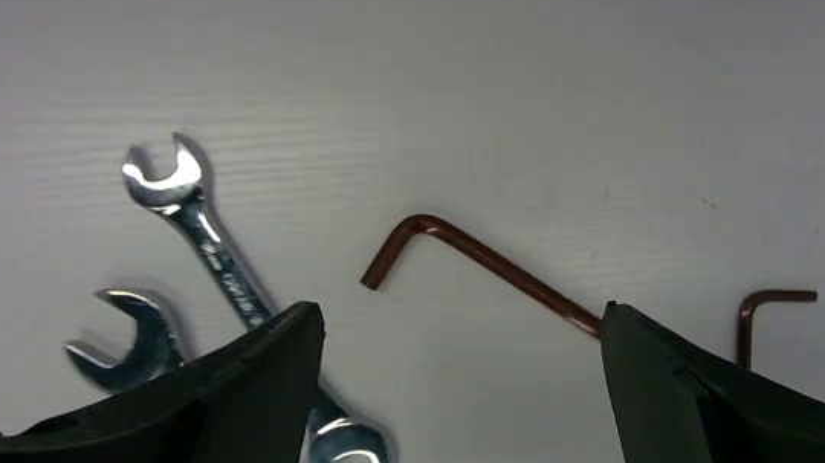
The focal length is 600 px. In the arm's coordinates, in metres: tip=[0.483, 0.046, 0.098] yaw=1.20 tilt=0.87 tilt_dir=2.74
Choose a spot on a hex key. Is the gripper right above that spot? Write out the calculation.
Hex key: pixel (489, 259)
Going straight down, the gripper lands at: (456, 286)
Error right in the picture: about 0.014 m
Error up in the picture: about 0.012 m
Picture right, in the arm's axes = (cos(yaw), sin(yaw)) = (cos(1.20), sin(1.20)) = (0.362, 0.932)
Picture up, in the arm's axes = (-sin(yaw), cos(yaw)) = (-0.932, 0.362)
Move = error right * picture right + error up * picture up = 0.014 * (0.362, 0.932) + 0.012 * (-0.932, 0.362) = (-0.006, 0.017) m
Target = tip + move = (0.483, 0.046) + (-0.006, 0.017) = (0.477, 0.063) m
Distance to move = sqrt((-0.006)^2 + 0.017^2) = 0.018 m
Lined up (within 0.02 m)? 0.018 < 0.02, so yes
